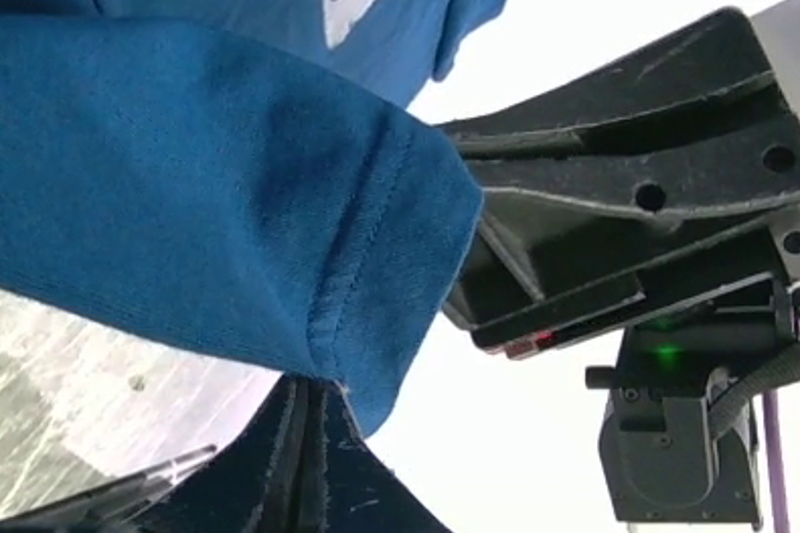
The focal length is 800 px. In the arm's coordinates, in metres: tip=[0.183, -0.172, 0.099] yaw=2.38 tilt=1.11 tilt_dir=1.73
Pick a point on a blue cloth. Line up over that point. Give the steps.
Blue cloth: pixel (15, 51)
Going straight down, the gripper lands at: (196, 314)
Error right in the picture ≈ 0.020 m (measured parallel to the ground, though from here the point appears left of the landing spot)
Error up in the picture ≈ 0.027 m
Picture right, in the arm's axes = (cos(yaw), sin(yaw)) = (cos(2.38), sin(2.38)) = (-0.724, 0.690)
Picture up, in the arm's axes = (-sin(yaw), cos(yaw)) = (-0.690, -0.724)
Move = error right * picture right + error up * picture up = 0.020 * (-0.724, 0.690) + 0.027 * (-0.690, -0.724) = (-0.033, -0.006) m
Target = tip + move = (0.183, -0.172) + (-0.033, -0.006) = (0.150, -0.178) m
Distance to move = sqrt((-0.033)^2 + (-0.006)^2) = 0.034 m
Lined up before moving (within 0.02 m)? 0.034 >= 0.02, so no
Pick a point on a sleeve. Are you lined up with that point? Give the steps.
Sleeve: pixel (177, 183)
Going straight down, the gripper lands at: (196, 314)
Error right in the picture ≈ 0.018 m (measured parallel to the ground, though from here the point appears left of the landing spot)
Error up in the picture ≈ 0.007 m
Picture right, in the arm's axes = (cos(yaw), sin(yaw)) = (cos(2.38), sin(2.38)) = (-0.724, 0.690)
Picture up, in the arm's axes = (-sin(yaw), cos(yaw)) = (-0.690, -0.724)
Move = error right * picture right + error up * picture up = 0.018 * (-0.724, 0.690) + 0.007 * (-0.690, -0.724) = (-0.018, 0.007) m
Target = tip + move = (0.183, -0.172) + (-0.018, 0.007) = (0.165, -0.165) m
Distance to move = sqrt((-0.018)^2 + 0.007^2) = 0.019 m
Lined up (within 0.02 m)? 0.019 < 0.02, so yes
